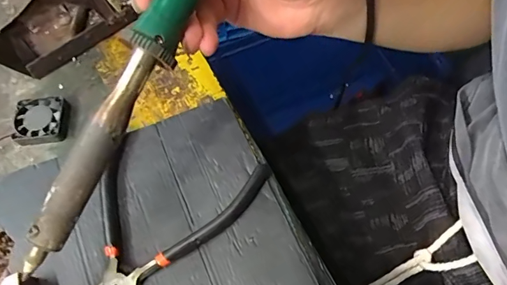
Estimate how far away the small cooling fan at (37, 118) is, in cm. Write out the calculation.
Opposite edges: (13, 120), (69, 120)
Actual size ≈ 4.8 cm
Apparent size = 69 - 13 = 56 px
Focal length ≈ 410 px
Distance = focal length · actual size / apparent size = 410 · 4.8 / 56 = 35.1 cm
